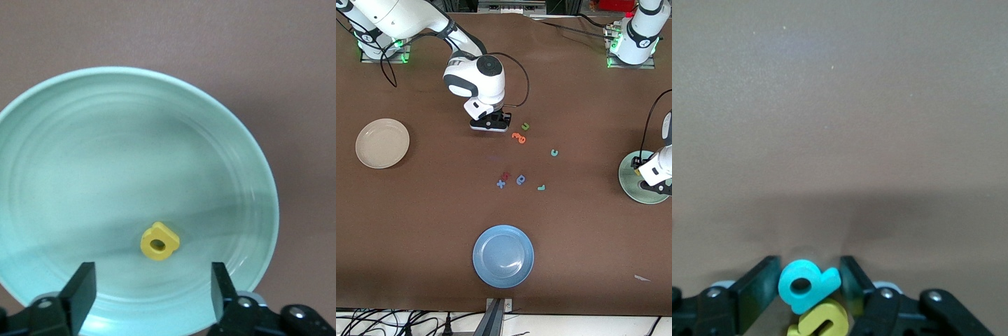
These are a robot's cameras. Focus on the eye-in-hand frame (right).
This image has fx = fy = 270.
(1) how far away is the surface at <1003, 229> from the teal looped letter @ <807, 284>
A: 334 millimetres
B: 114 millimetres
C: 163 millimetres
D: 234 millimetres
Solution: B
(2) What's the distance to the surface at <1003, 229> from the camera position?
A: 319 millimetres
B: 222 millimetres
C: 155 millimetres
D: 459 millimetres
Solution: C
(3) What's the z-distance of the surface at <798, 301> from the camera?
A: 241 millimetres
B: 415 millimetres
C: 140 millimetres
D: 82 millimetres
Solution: C
